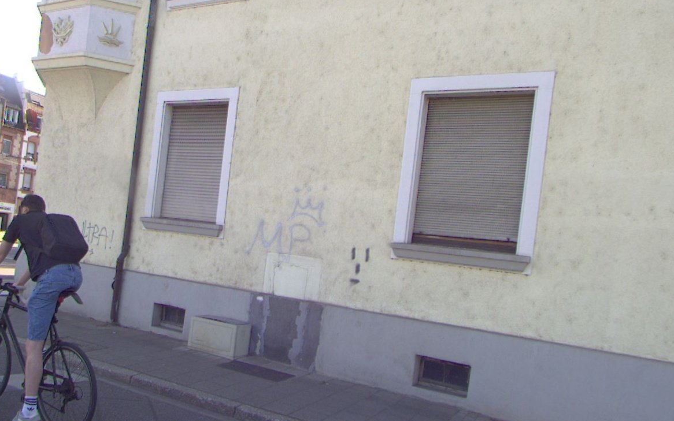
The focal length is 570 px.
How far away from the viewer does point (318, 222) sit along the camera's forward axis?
7402 mm

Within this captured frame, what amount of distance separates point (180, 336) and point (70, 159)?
379 centimetres

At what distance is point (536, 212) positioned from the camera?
644cm

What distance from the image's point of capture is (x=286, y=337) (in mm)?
7315

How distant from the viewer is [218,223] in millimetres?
7999

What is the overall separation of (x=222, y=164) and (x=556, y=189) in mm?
4299

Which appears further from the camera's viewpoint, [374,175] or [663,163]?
[374,175]

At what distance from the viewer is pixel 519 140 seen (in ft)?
22.3

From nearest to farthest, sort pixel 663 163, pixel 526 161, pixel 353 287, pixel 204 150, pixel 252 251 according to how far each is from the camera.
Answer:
pixel 663 163 < pixel 526 161 < pixel 353 287 < pixel 252 251 < pixel 204 150

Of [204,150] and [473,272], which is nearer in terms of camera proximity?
[473,272]

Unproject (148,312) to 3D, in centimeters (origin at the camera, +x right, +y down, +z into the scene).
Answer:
(-285, 148, 828)

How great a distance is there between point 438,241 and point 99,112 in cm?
595

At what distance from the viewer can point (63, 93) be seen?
9451 millimetres

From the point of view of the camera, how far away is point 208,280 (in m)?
7.98

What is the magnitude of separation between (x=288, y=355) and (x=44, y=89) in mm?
6501

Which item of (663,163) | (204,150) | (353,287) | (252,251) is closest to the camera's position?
(663,163)

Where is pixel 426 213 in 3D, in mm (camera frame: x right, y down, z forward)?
(1049, 48, 7092)

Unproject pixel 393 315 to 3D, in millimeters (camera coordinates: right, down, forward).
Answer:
(662, 1210, 6872)

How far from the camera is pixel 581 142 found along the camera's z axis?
6.38 m

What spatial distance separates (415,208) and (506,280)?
131 cm

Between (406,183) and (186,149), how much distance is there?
11.6ft

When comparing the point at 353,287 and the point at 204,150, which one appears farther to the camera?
the point at 204,150

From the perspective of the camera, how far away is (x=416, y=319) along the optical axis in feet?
22.2
